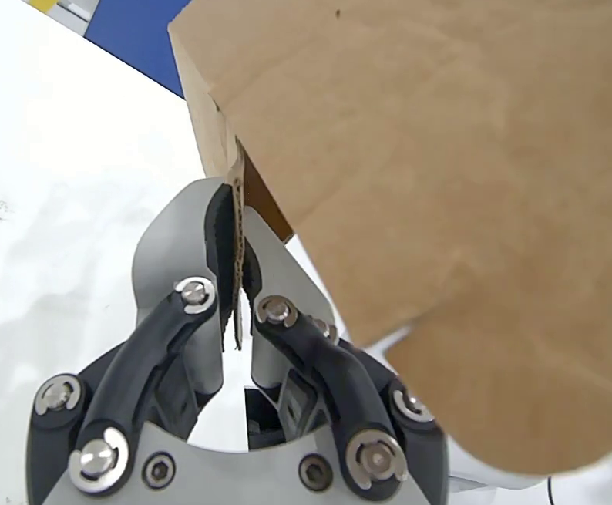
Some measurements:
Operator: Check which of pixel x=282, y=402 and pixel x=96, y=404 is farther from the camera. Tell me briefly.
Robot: Pixel x=282, y=402 is further.
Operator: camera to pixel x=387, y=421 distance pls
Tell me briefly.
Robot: Depth: 2.9 in.
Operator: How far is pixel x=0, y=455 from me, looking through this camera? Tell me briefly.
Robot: The depth is 8.5 in.
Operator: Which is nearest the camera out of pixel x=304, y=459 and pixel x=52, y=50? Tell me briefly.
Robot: Pixel x=304, y=459.
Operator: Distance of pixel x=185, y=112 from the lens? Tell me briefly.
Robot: Its depth is about 25.1 in.
